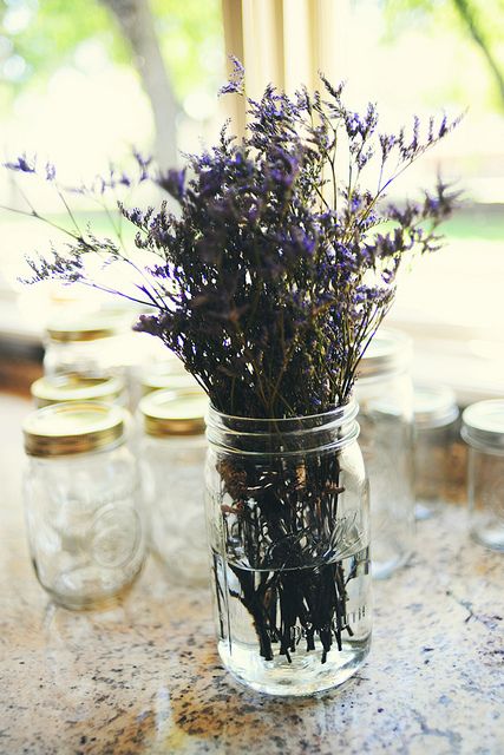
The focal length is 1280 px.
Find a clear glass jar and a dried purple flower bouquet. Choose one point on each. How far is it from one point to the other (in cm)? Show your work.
Clear glass jar: at (289, 549), depth ≈ 72.3 cm
Dried purple flower bouquet: at (279, 326), depth ≈ 68.1 cm
Offset across the image ≈ 12.5 cm
Depth offset = 72.3 - 68.1 = 4.2 cm
Distance = √(offset across the image² + depth offset²) = √(12.5² + 4.2²) = 13.2 cm
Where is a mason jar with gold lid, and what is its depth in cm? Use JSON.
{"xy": [82, 504], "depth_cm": 89.7}
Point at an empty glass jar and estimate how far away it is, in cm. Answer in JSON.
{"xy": [388, 448], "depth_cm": 90.7}
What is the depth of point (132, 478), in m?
0.896
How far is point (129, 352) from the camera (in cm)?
108.8
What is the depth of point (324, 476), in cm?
72.5
